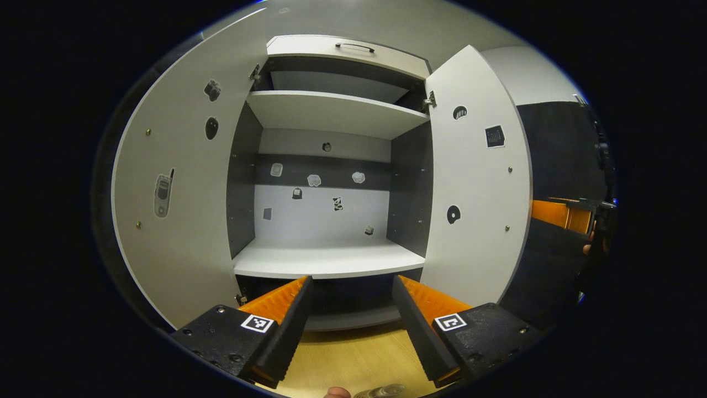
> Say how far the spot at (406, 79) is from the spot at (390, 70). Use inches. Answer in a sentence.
The estimated distance from the spot at (390, 70) to the spot at (406, 79) is 2.7 inches.
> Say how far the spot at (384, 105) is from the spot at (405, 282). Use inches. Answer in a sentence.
The estimated distance from the spot at (405, 282) to the spot at (384, 105) is 17.0 inches.
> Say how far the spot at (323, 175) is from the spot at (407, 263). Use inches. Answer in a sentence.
The estimated distance from the spot at (407, 263) to the spot at (323, 175) is 16.1 inches.
